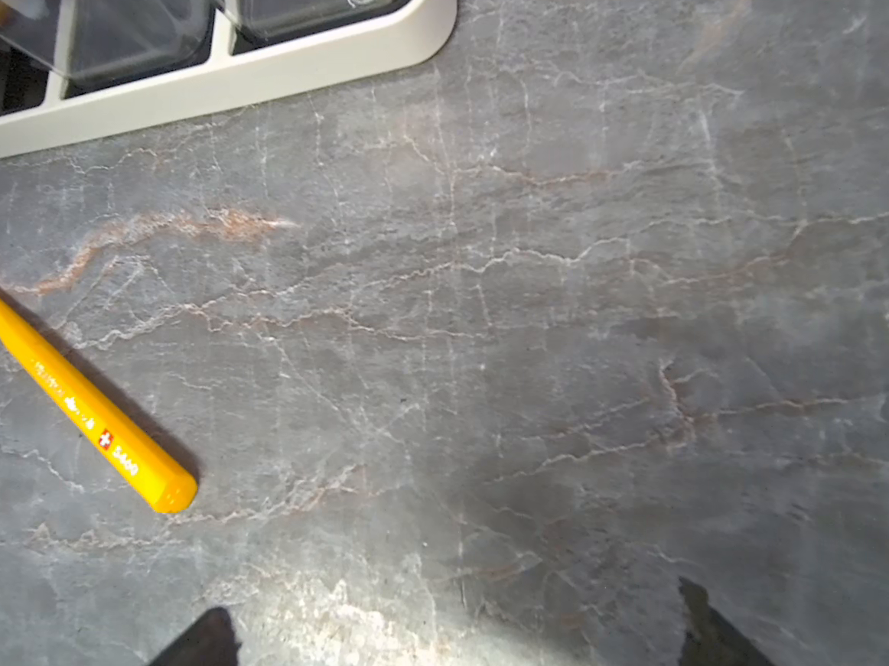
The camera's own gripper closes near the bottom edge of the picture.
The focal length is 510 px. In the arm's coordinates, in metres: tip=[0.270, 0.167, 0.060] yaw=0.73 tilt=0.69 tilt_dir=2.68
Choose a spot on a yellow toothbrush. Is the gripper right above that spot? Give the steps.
Yellow toothbrush: pixel (141, 462)
Where the gripper would land: (509, 577)
Gap right in the image ≈ -0.122 m
Gap up in the image ≈ 0.027 m
Image right, in the arm's axes = (cos(yaw), sin(yaw)) = (cos(0.73), sin(0.73)) = (0.745, 0.667)
Image up, in the arm's axes = (-sin(yaw), cos(yaw)) = (-0.667, 0.745)
Move = gap right × image right + gap up × image up = -0.122 × (0.745, 0.667) + 0.027 × (-0.667, 0.745) = (-0.109, -0.061) m
Target = tip + move = (0.270, 0.167) + (-0.109, -0.061) = (0.161, 0.106) m
Length of the move = √((-0.109)² + (-0.061)²) = 0.125 m
Lined up (within 0.02 m)? 0.125 ≥ 0.02, so no
